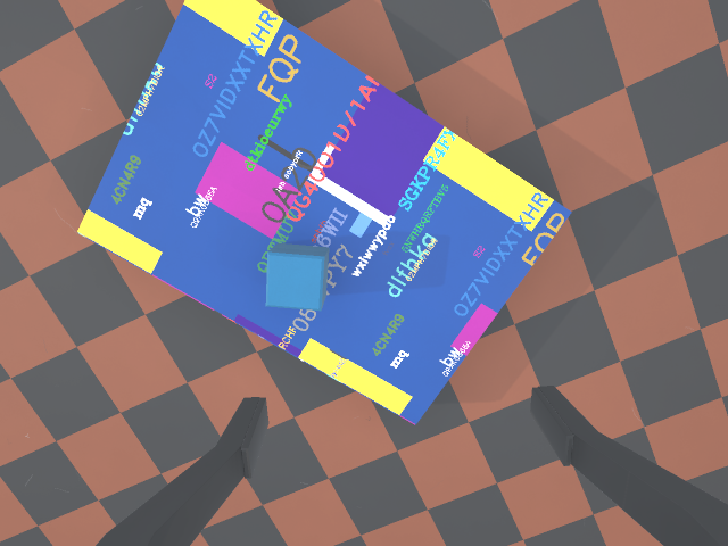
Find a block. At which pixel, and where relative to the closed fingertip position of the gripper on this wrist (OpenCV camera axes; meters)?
(297, 276), offset (-0.040, -0.040, 0.049)

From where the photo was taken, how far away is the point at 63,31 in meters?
0.208

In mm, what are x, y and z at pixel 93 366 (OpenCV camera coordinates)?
(-154, 54, 249)

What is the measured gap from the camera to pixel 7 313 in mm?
242

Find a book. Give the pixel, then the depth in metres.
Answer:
(317, 174), 0.201 metres

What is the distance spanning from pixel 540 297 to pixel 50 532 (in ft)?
1.095

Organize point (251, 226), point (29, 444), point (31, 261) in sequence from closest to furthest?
point (251, 226)
point (31, 261)
point (29, 444)

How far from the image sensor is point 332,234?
0.208m

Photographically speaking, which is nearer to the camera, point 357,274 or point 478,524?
point 357,274

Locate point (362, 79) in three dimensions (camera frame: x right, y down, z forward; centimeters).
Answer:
(-0.1, -8.5, 19.2)

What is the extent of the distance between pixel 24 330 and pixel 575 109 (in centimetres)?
31.6

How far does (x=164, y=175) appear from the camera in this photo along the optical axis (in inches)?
7.96

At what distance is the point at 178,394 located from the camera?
252 mm

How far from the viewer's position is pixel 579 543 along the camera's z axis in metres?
0.273

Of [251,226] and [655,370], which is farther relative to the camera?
[655,370]

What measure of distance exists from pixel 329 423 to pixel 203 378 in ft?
0.254

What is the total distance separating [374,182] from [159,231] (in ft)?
0.345

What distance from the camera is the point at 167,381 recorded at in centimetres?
25.0

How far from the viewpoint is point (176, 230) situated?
208 mm
